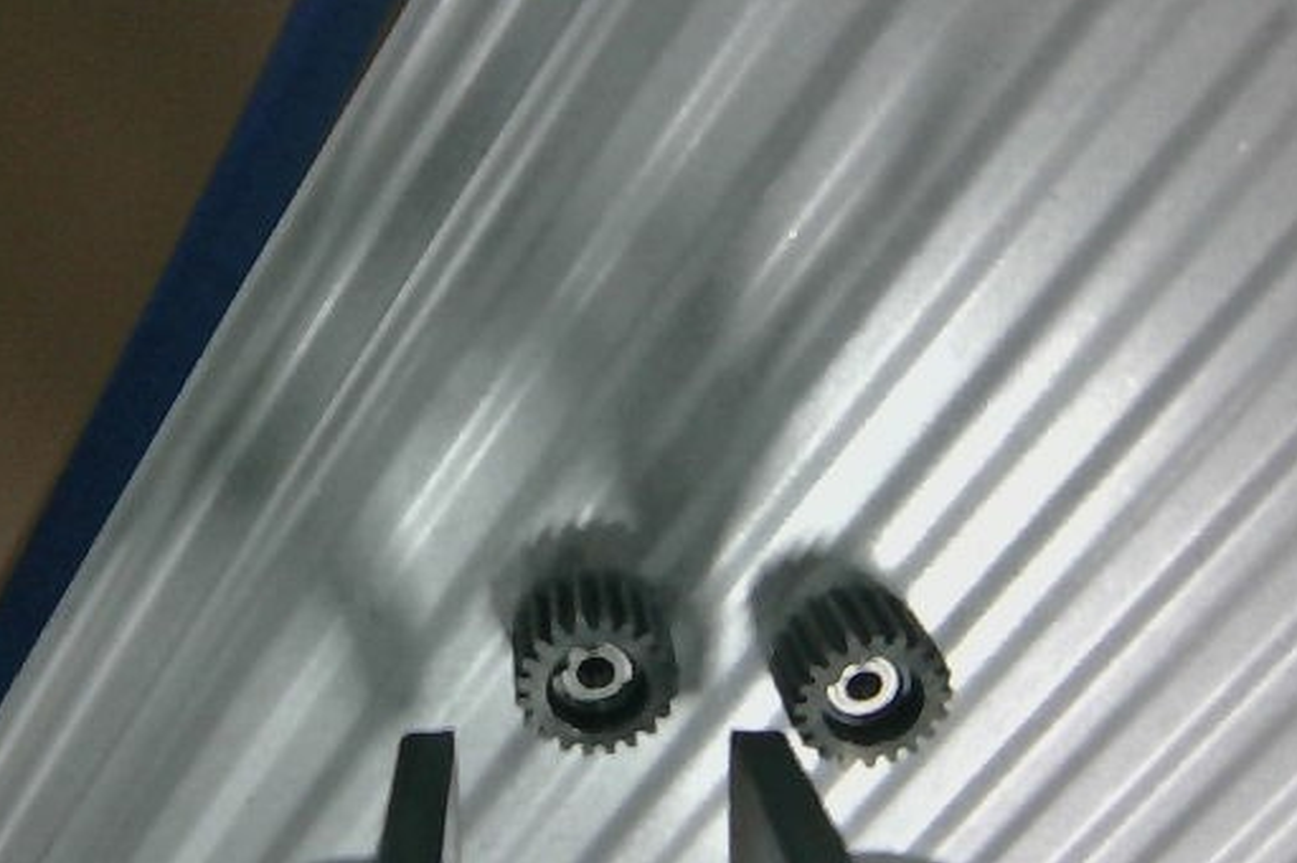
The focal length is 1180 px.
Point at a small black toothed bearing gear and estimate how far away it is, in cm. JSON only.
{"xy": [592, 651], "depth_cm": 15.4}
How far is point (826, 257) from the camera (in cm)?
14.5
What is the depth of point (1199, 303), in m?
0.147
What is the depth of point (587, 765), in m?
0.169
